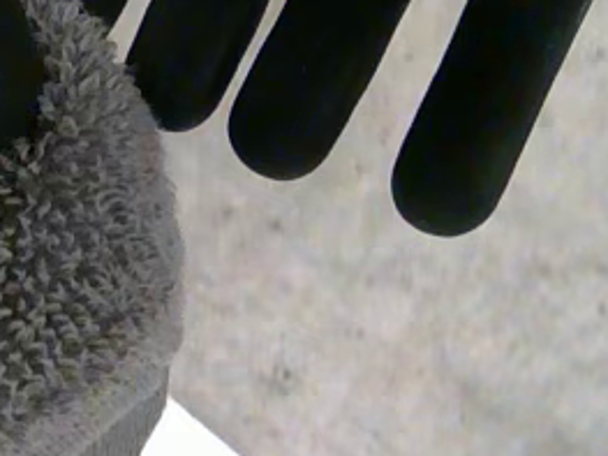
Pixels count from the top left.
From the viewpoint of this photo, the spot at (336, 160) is 71.2cm away.
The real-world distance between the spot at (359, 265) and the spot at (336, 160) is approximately 8.2cm.
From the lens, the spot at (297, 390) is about 73.3cm away.
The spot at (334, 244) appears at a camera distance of 71.7cm.
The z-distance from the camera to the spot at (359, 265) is 71.5cm.
